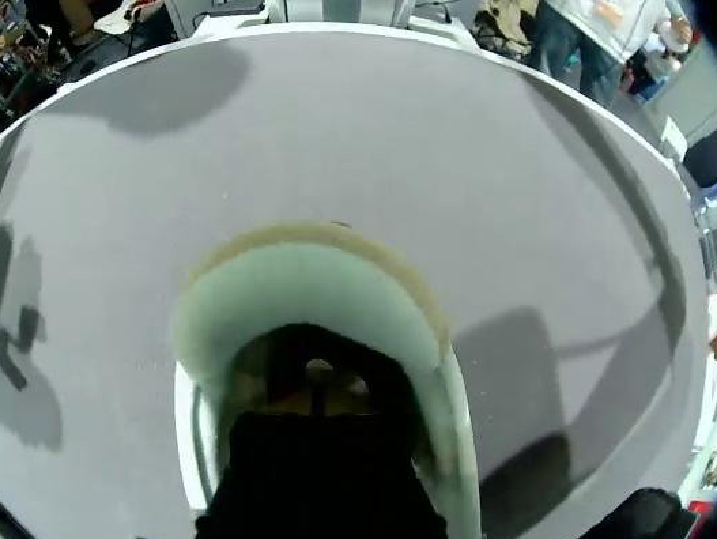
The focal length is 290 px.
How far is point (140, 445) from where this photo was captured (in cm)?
11.2

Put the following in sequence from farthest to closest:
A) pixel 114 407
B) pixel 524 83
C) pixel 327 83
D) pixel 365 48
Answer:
pixel 524 83, pixel 365 48, pixel 327 83, pixel 114 407

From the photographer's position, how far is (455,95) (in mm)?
208

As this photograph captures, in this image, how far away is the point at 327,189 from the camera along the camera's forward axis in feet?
0.546

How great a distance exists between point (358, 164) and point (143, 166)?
15.6 centimetres

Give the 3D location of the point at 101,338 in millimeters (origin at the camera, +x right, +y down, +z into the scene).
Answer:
(-162, 42, 125)

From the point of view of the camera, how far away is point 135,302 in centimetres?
13.4

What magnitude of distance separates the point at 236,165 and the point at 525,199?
20.5 centimetres

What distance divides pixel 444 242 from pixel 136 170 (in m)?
0.220

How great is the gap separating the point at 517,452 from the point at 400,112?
25.1 centimetres

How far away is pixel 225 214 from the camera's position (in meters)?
0.155

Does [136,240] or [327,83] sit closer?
[136,240]

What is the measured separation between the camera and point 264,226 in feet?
0.511

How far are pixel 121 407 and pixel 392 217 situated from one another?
0.206 m

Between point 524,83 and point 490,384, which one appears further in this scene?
point 524,83

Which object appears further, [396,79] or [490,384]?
[396,79]

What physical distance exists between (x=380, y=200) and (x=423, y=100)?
0.109 meters

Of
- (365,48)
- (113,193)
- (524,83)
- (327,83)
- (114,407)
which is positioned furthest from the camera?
(524,83)

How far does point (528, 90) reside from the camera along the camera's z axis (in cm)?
23.5

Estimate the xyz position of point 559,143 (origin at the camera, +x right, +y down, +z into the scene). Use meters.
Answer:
(0.205, -0.127, 0.216)

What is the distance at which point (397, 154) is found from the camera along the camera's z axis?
0.180 metres

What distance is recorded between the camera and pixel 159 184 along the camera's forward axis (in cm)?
15.5

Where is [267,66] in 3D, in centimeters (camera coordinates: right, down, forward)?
(-7.3, -17.7, 19.4)
